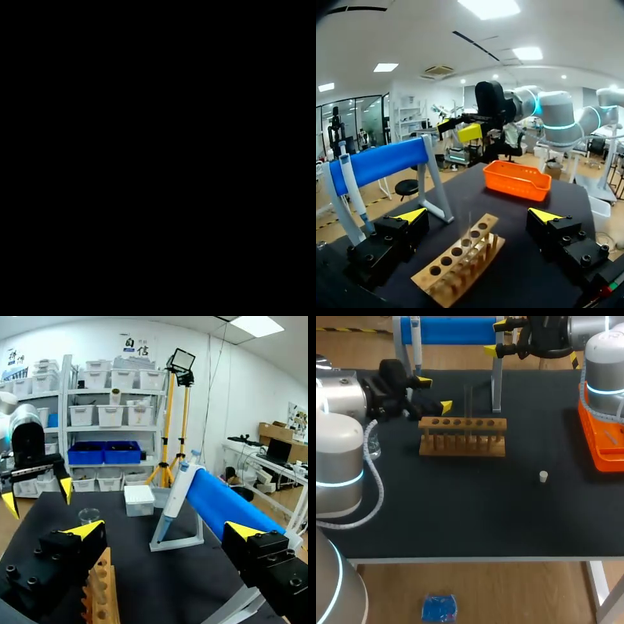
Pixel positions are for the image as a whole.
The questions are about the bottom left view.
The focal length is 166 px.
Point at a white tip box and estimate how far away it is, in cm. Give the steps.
Position in the image: (139, 498)
Edge pixels: (125, 501), (155, 499)
Size in the image = √((155 − 125)² + (501 − 499)²) = 30 px
Actual size ≈ 10.7 cm
Depth = focal length × actual size / size in the image = 166 × 10.7 / 30 = 59.2 cm
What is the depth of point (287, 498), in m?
2.324
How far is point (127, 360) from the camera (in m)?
1.945
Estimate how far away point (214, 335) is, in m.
2.088
